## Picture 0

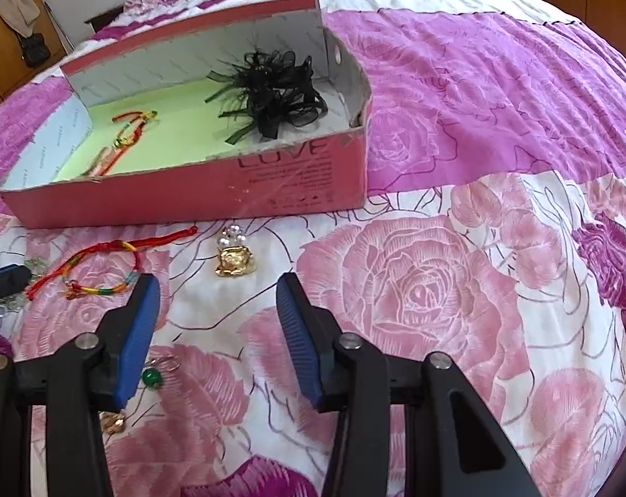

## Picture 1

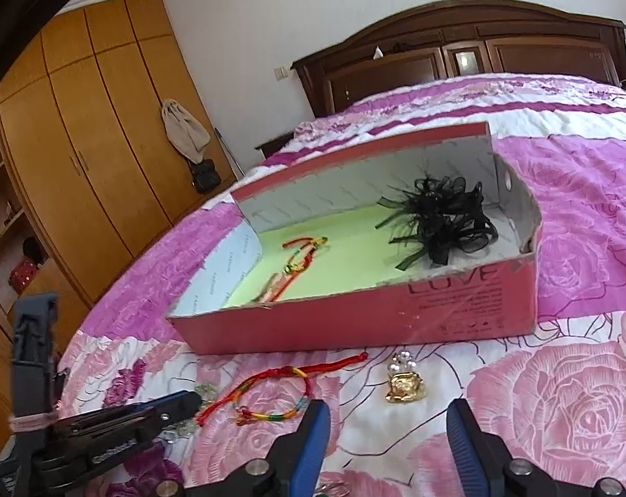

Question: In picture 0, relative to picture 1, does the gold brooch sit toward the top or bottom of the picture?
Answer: Top.

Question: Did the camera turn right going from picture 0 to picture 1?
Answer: No.

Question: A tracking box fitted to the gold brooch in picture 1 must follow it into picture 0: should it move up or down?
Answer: Up.

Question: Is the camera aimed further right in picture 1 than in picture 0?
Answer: No.

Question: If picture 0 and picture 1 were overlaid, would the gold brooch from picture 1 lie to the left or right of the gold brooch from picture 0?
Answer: Right.

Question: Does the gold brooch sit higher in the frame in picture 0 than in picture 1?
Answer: Yes.

